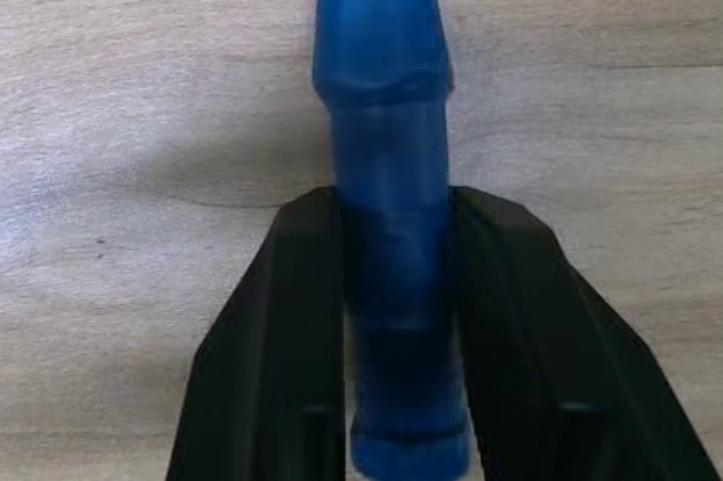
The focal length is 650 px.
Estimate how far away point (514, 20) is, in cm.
11.3
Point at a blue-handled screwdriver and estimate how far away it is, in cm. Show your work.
Position in the image: (385, 128)
Opposite edges: (336, 189), (447, 183)
Size in pixels = sqrt((447 - 336)^2 + (189 - 183)^2) = 111 px
Physical size ≈ 1.5 cm
Distance = focal length * physical size / size in pixels = 650 * 1.5 / 111 = 8.8 cm
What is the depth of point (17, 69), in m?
0.109
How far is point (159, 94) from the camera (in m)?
0.110
